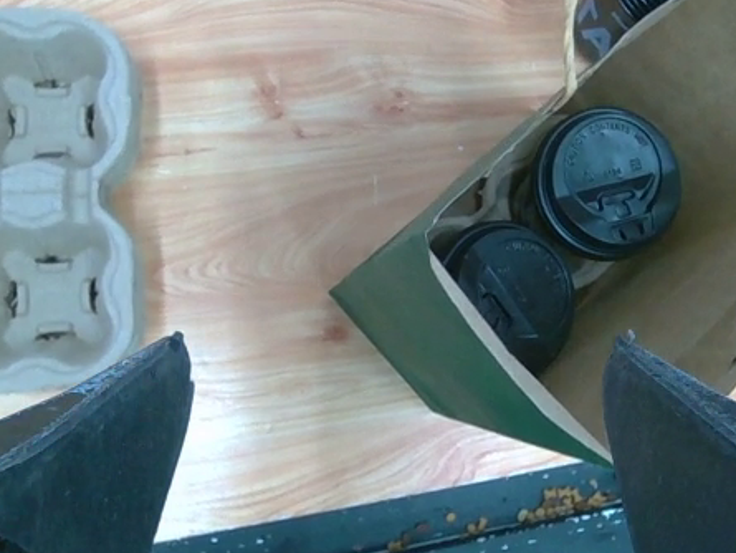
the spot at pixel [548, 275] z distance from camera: 15.6 inches
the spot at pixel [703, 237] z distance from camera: 14.9 inches
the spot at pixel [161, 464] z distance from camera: 5.1 inches
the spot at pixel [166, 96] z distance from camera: 19.3 inches
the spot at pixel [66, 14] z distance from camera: 16.2 inches
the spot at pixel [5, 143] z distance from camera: 17.2 inches
